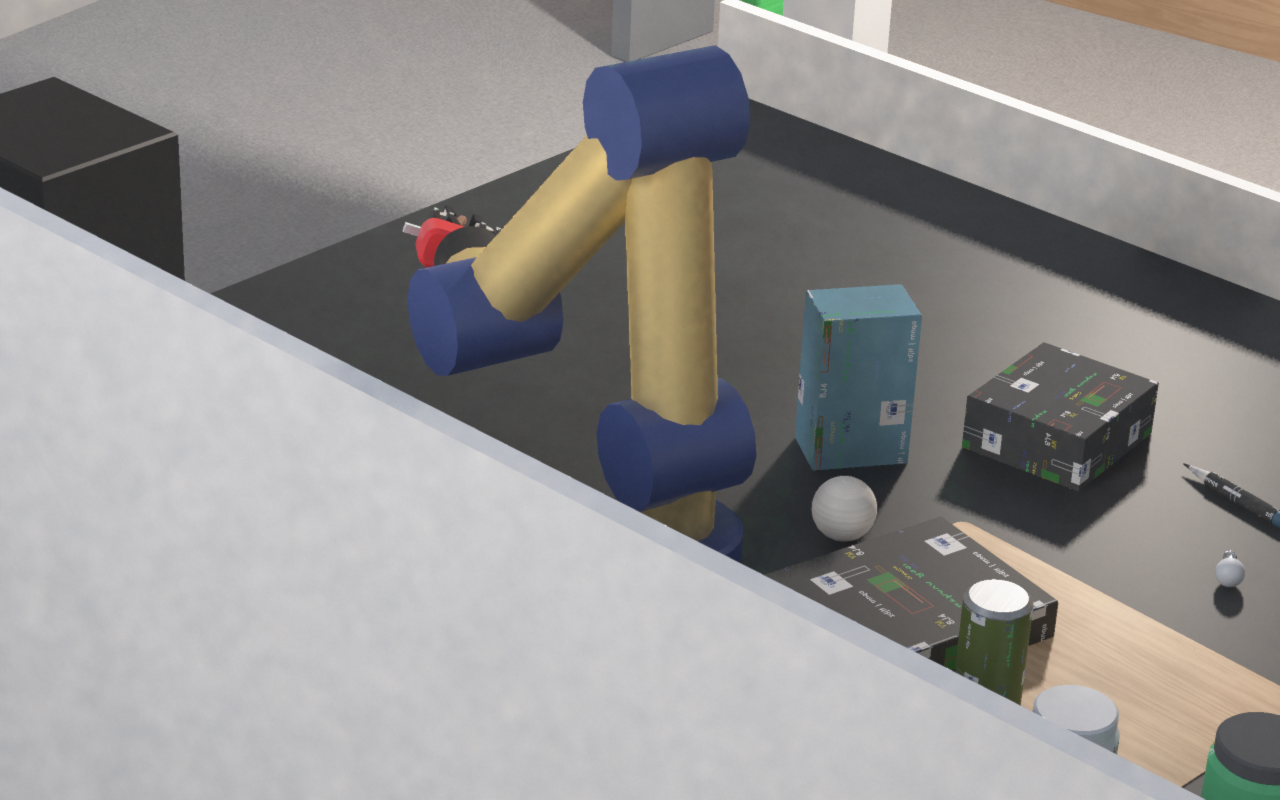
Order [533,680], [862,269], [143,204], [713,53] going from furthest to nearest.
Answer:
[143,204] > [862,269] > [713,53] > [533,680]

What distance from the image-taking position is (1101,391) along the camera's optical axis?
2583 millimetres

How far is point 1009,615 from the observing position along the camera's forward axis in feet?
6.903

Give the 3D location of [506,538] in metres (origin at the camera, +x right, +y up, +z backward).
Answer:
(-0.090, -0.093, -1.887)

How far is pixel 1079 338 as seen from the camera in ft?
9.170

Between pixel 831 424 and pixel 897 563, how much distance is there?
21.8 cm

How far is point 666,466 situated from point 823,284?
63.0cm

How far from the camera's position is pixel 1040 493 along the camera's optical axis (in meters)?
2.526

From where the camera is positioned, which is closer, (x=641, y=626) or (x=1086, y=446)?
(x=641, y=626)

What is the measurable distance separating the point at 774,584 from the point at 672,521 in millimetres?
604

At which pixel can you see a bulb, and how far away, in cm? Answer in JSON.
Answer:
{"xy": [1230, 570], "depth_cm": 238.5}

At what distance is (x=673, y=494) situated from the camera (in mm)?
2317

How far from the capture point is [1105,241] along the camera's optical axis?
2.995 meters

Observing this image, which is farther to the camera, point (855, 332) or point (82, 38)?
point (82, 38)

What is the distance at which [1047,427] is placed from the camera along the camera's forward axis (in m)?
2.524

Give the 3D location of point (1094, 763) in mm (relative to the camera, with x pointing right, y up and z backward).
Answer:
(258, -207, -1594)

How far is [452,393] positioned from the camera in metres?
2.647

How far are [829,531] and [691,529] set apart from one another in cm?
13.6

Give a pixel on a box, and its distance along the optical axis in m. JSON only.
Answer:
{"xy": [857, 376], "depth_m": 2.506}
